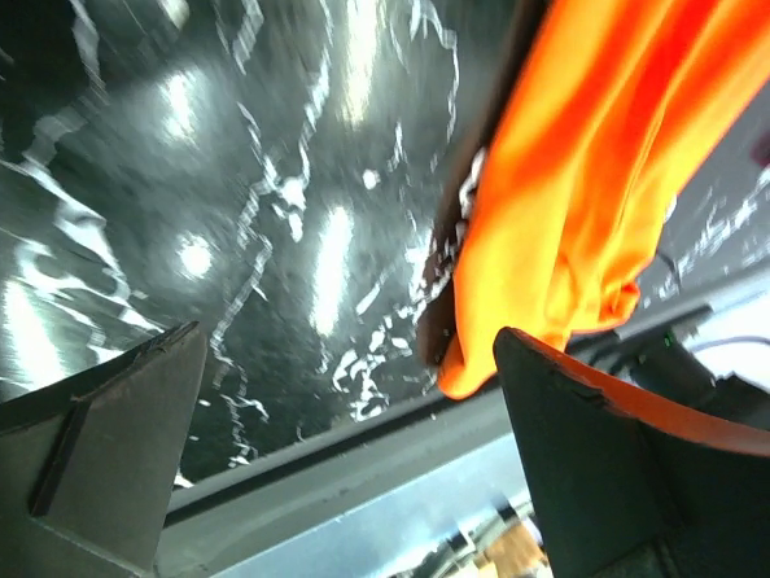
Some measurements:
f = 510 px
Tell me whether the orange cloth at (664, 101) sits left of the fingers. Answer yes or no. no
Tell me the distance between the camera and the orange cloth. Give it in centimetres. Tell me briefly. The camera is 21.0 cm from the orange cloth.
